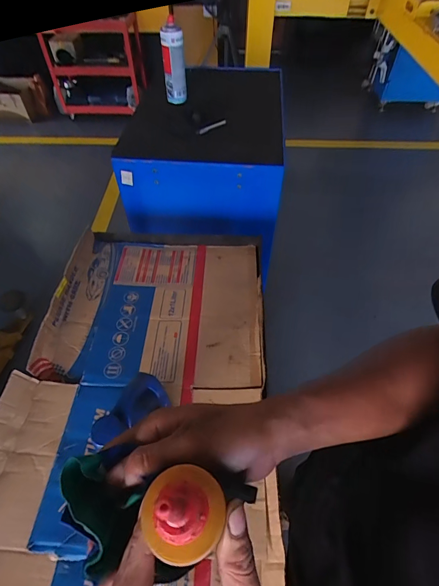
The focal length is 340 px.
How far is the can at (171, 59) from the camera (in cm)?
104.8
